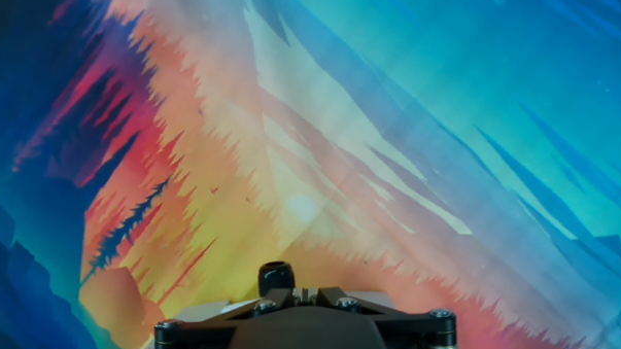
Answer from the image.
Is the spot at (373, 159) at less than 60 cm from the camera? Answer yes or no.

yes

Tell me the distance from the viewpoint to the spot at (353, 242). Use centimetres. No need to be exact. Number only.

37

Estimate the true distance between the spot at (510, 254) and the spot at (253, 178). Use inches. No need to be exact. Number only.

8

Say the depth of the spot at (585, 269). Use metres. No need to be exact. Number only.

0.36

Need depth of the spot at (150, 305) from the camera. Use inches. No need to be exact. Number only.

15

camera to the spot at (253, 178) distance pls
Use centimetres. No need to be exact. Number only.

36

